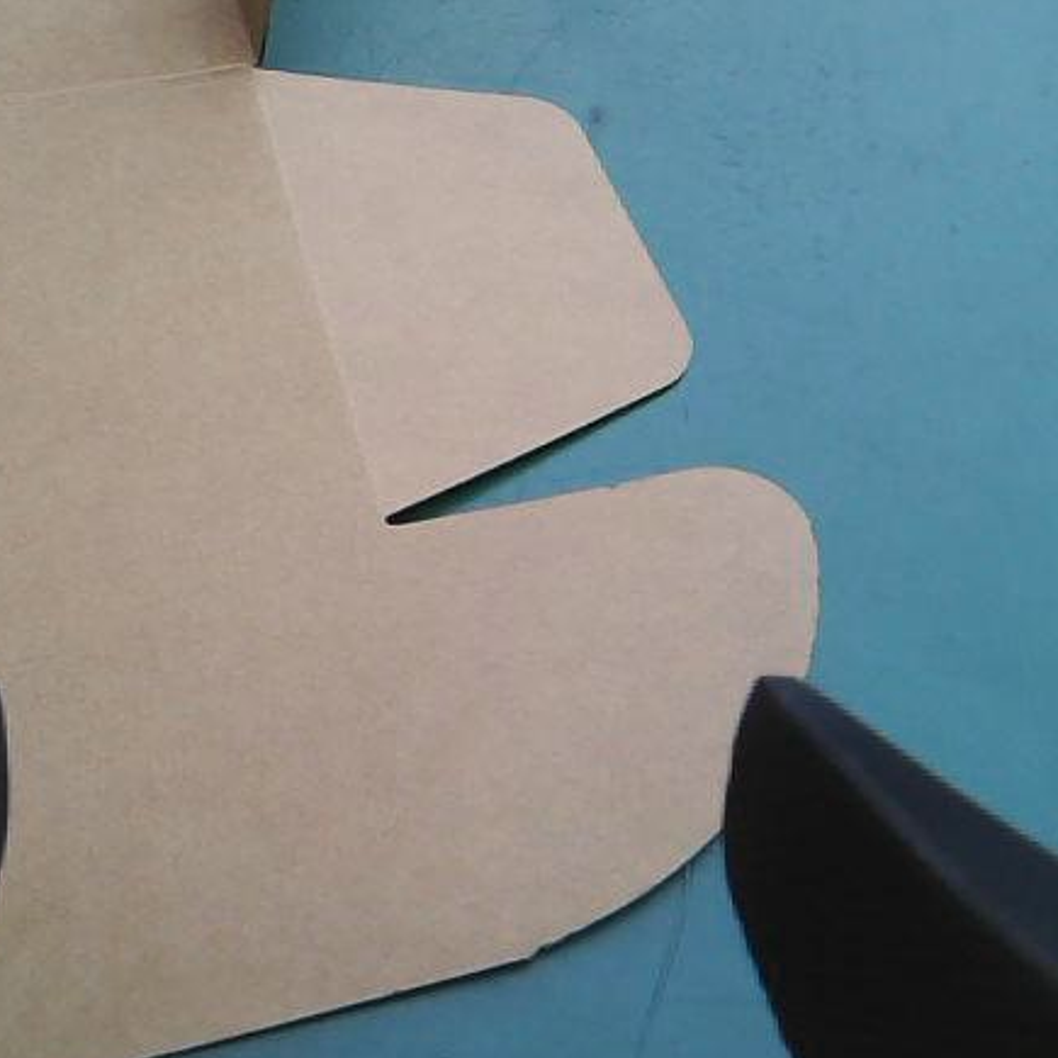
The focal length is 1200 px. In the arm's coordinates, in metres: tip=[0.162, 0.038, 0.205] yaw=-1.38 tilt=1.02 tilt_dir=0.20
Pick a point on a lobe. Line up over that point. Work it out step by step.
Lobe: at (599, 621)
Going straight down, the gripper lands at: (354, 1042)
Error right in the image ≈ 0.056 m
Error up in the image ≈ 0.089 m
Image right, in the arm's axes = (cos(yaw), sin(yaw)) = (cos(-1.38), sin(-1.38)) = (0.190, -0.982)
Image up, in the arm's axes = (-sin(yaw), cos(yaw)) = (0.982, 0.190)
Move = error right * image right + error up * image up = 0.056 * (0.190, -0.982) + 0.089 * (0.982, 0.190) = (0.098, -0.038) m
Target = tip + move = (0.162, 0.038) + (0.098, -0.038) = (0.260, 0.000) m
Distance to move = sqrt(0.098^2 + (-0.038)^2) = 0.105 m
Already lined up (within 0.02 m)? 0.105 >= 0.02, so no
